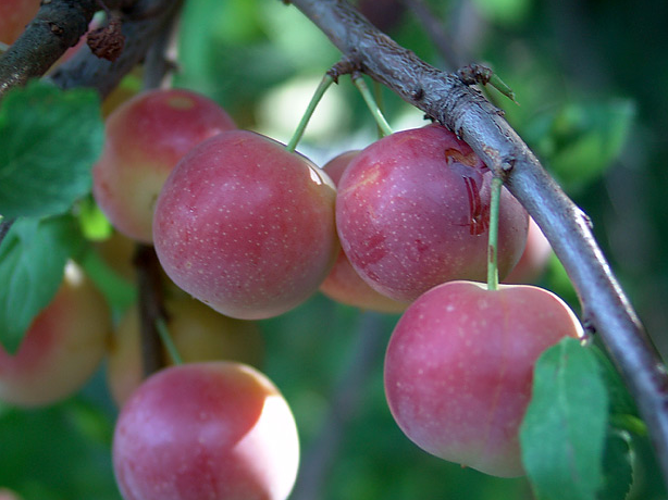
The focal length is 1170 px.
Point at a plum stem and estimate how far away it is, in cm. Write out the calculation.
Pixel: (493, 235)
Edge pixels: (491, 288), (496, 176)
Apparent size = sqrt((496 - 491)^2 + (288 - 176)^2) = 112 px
Real size: about 1.7 cm
Depth = focal length * real size / apparent size = 1170 * 1.7 / 112 = 17.8 cm
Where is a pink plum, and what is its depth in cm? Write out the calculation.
Pixel: (471, 370)
Edge pixels: (430, 452), (515, 285)
Apparent size = sqrt((515 - 430)^2 + (452 - 285)^2) = 187 px
Real size: about 2.8 cm
Depth = focal length * real size / apparent size = 1170 * 2.8 / 187 = 17.5 cm
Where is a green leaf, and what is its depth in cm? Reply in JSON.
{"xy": [568, 438], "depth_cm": 15.6}
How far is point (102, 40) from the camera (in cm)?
21.1
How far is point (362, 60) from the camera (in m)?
0.20
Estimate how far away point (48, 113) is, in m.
0.16
